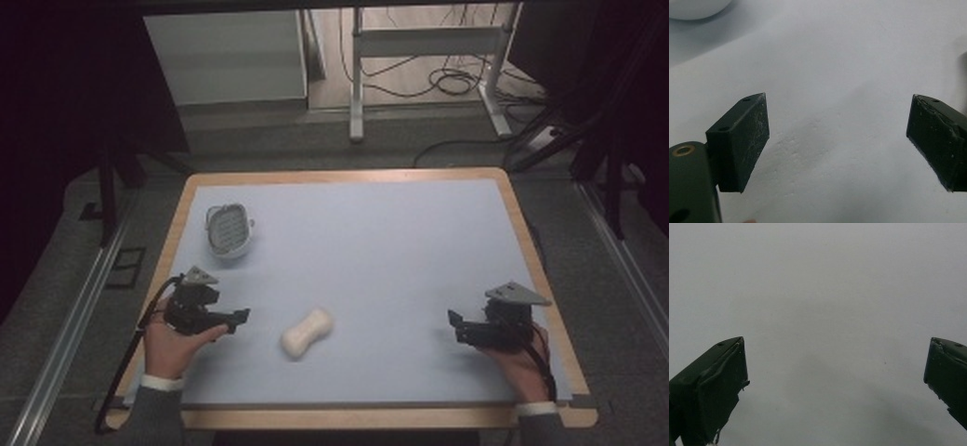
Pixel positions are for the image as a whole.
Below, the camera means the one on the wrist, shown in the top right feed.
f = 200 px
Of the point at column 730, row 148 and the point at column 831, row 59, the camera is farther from the point at column 831, row 59.
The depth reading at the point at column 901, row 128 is 14.6 centimetres.
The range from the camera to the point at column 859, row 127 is 14.4 centimetres.
